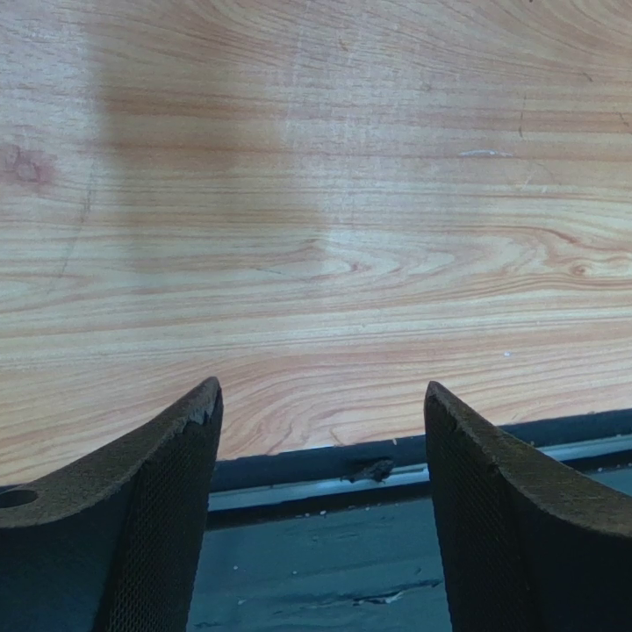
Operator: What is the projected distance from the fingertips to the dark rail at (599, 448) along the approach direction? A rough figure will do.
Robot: 2 in
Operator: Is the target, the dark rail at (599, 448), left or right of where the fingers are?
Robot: right
